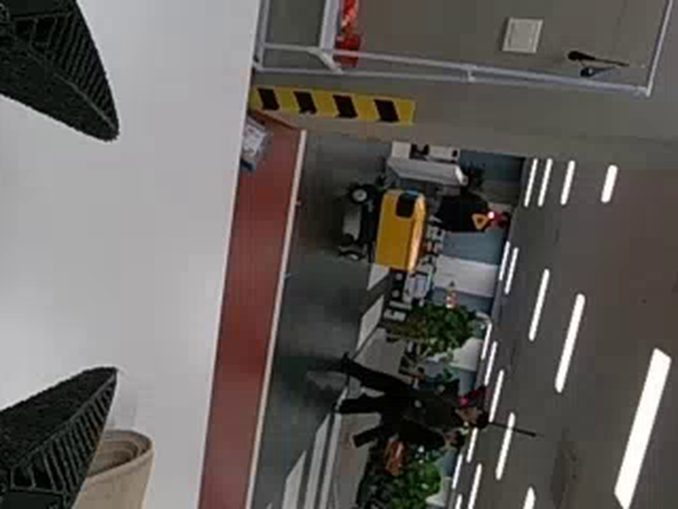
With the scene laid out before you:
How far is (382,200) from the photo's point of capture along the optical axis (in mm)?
4653

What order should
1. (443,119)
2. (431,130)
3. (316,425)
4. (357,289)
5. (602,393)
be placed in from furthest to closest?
(357,289), (316,425), (602,393), (431,130), (443,119)

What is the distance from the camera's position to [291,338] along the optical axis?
11.928 ft

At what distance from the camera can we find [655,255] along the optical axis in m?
4.14

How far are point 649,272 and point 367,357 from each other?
4.49 metres

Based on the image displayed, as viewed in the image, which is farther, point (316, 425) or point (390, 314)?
point (390, 314)

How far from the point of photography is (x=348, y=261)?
16.885ft

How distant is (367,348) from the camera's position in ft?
25.43

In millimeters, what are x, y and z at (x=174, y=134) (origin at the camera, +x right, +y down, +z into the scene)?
(-154, -113, 419)

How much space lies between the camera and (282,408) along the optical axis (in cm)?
378.4

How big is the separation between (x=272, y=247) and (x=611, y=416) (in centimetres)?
356.3

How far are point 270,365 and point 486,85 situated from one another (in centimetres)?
229.2

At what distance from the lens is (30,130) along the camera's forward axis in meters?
0.28

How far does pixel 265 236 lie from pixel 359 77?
1.11 metres

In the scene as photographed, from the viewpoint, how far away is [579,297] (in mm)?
6004

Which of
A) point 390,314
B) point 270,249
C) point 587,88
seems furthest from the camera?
point 390,314

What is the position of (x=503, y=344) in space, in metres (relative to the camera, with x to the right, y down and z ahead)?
(3.223, 1.784, 9.380)

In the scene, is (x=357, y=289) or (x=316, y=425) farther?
(x=357, y=289)

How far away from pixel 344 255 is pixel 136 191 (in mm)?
4456

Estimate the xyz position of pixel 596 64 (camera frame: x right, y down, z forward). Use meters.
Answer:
(0.920, -0.682, 1.719)

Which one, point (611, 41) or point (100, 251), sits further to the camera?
point (611, 41)

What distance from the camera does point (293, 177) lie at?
299.6 centimetres

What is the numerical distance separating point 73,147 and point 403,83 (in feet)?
6.07
